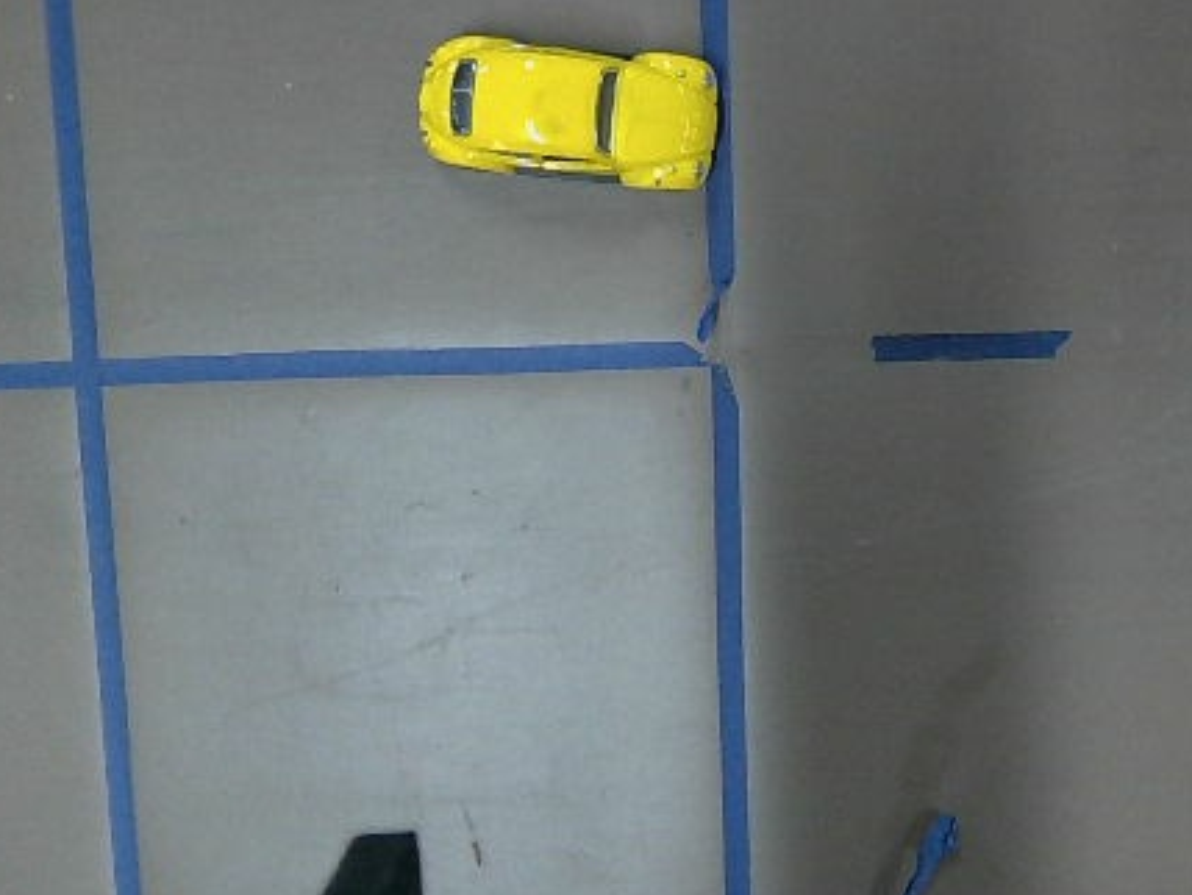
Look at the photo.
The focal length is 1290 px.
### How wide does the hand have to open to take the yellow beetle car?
4.2 cm.

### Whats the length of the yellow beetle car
10.4 cm.

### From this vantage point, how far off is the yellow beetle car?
44.3 cm.

